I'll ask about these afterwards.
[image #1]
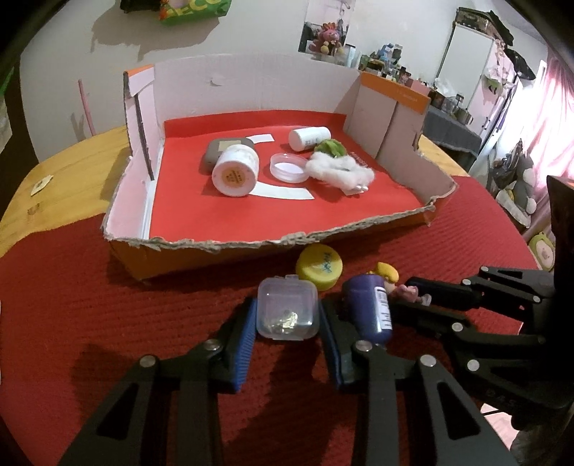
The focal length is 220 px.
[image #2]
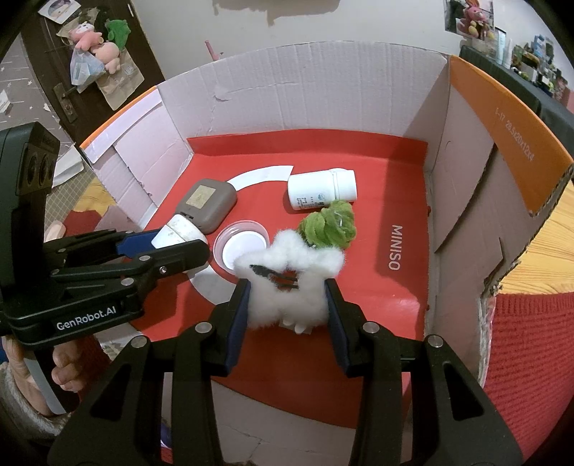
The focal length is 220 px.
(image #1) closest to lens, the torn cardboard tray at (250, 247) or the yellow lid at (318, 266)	the torn cardboard tray
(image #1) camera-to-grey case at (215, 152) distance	18.4 cm
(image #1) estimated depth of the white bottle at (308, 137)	22.5 cm
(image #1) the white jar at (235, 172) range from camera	15.6 cm
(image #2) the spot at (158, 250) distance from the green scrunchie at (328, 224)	10.4 cm
